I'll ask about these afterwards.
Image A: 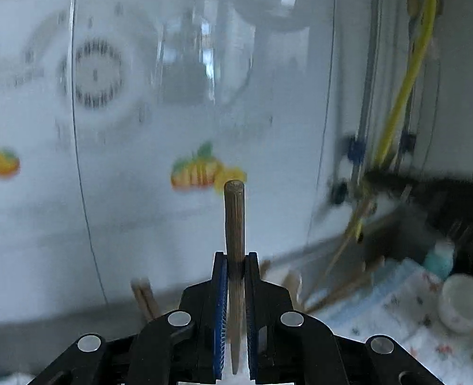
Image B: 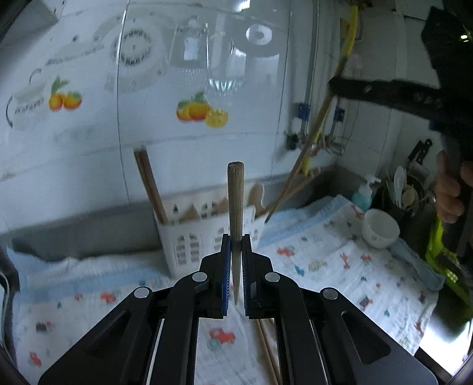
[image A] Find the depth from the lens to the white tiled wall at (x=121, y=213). 299 mm
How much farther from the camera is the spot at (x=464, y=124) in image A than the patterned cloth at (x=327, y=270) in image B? 108 mm
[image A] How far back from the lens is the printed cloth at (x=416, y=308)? 467 mm
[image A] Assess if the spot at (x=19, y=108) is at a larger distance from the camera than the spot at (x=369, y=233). no
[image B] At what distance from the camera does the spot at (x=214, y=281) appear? 80 mm
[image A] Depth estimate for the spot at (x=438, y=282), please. 462 mm
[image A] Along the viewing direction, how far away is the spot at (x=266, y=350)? 71 mm
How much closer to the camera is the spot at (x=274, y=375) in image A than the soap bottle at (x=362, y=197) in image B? 410 mm
